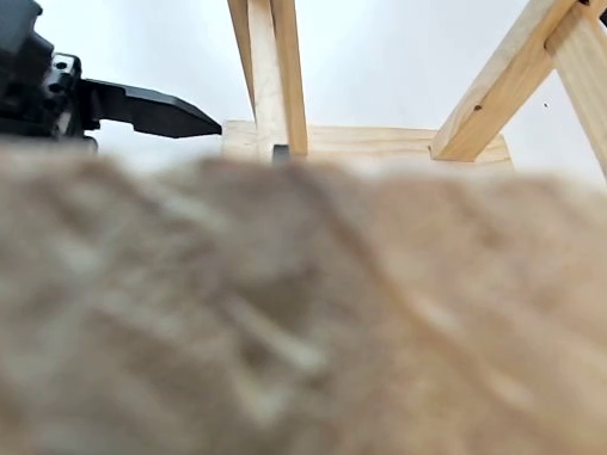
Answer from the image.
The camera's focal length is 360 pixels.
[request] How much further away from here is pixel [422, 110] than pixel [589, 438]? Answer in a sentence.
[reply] My estimate is 11.0 inches.
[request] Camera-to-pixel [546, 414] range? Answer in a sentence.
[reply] That's 2.6 inches.
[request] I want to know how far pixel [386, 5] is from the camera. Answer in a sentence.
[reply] Its depth is about 15.9 inches.
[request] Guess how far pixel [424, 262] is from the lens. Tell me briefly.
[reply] 3.1 inches or so.
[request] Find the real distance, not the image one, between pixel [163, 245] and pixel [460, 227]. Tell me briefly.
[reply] Around 2.7 inches, point to point.
